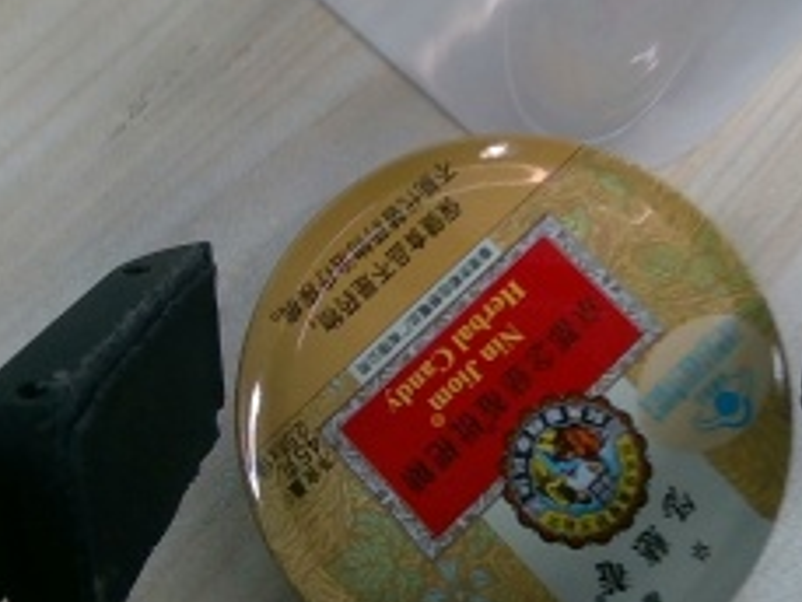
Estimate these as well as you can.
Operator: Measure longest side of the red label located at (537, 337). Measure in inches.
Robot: Maybe 1.4 in.
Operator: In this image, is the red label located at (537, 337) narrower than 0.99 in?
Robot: yes
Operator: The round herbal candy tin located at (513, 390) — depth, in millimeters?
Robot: I'd estimate 96 mm.
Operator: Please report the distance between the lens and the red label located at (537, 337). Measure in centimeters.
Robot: About 9.7 cm.
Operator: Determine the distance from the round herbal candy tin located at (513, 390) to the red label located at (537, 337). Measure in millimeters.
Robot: Estimated: 7 mm.
